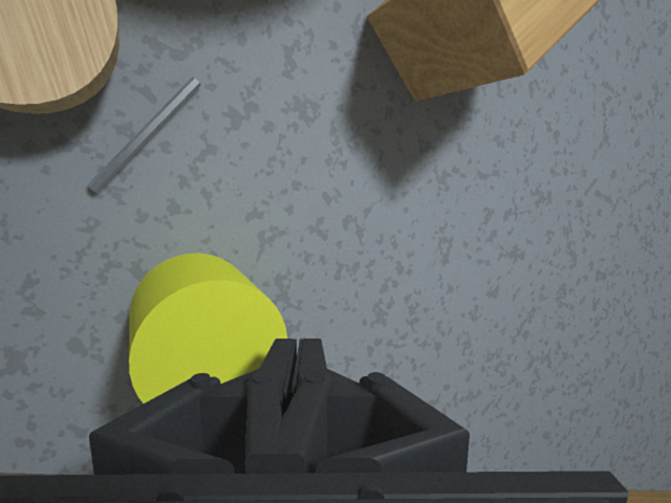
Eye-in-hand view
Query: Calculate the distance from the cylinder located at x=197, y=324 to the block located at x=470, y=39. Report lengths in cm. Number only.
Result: 14.2
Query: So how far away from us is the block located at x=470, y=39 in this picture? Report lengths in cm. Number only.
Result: 15.5
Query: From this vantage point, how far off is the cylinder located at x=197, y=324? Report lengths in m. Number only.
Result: 0.131
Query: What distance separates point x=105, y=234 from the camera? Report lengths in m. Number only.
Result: 0.158
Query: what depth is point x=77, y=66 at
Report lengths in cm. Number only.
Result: 12.7
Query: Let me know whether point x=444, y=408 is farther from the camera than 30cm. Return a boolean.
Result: False
